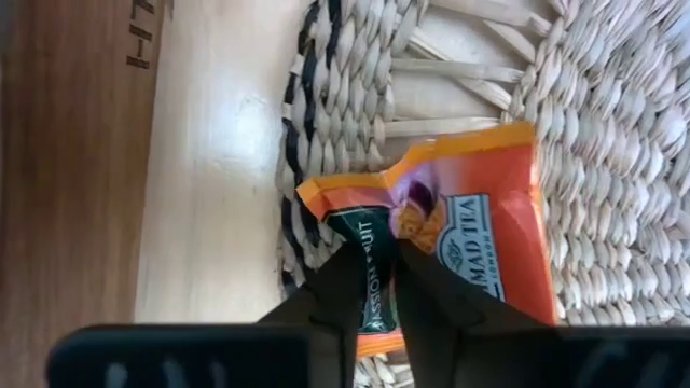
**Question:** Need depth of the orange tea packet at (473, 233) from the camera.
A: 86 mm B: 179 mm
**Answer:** A

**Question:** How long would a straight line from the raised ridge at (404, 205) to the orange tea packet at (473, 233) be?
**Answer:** 18 mm

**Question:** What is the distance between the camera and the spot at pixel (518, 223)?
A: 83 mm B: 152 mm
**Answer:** A

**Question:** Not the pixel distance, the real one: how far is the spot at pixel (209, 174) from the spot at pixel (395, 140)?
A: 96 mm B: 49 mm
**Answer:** B

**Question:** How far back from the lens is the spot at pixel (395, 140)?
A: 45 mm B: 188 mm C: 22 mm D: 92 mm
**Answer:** D

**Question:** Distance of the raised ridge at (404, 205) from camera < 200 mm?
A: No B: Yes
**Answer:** B

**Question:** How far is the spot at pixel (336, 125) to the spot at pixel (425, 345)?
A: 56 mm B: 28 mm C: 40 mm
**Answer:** A

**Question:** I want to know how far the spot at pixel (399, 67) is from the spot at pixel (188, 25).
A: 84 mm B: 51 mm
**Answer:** B

